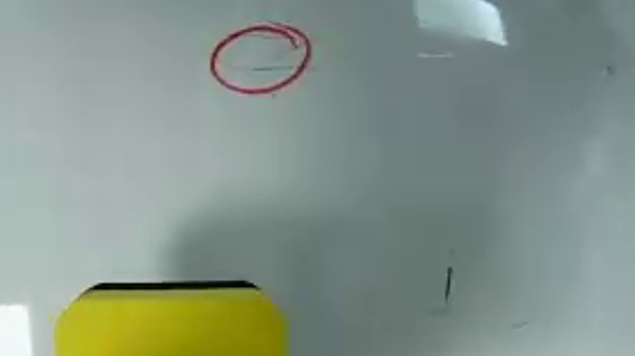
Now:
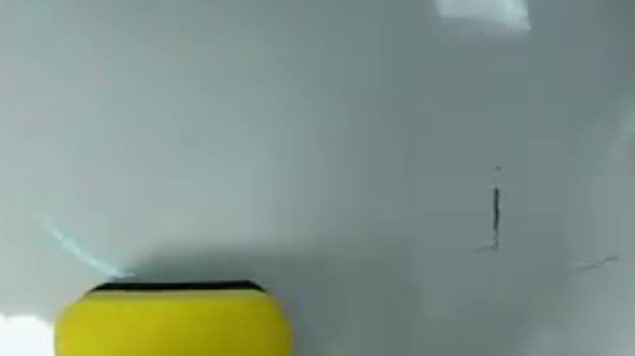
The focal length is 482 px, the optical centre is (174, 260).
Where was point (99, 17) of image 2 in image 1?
[159, 119]
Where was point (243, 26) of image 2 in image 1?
[272, 138]
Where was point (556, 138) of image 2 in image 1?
[501, 227]
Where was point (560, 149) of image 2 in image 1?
[504, 236]
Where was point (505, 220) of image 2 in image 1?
[453, 291]
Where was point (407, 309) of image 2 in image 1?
[375, 354]
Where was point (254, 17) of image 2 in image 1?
[281, 131]
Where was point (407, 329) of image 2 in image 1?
out of view
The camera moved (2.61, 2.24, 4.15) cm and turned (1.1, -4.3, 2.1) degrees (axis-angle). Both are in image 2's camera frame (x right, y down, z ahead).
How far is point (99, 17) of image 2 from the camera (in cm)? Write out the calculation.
In image 1: (159, 119)
Lens distortion: too large to triangulate
Depth by eye ≈ 12.1 cm
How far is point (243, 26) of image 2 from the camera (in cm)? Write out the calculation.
In image 1: (272, 138)
Lens distortion: too large to triangulate
Depth by eye ≈ 11.8 cm
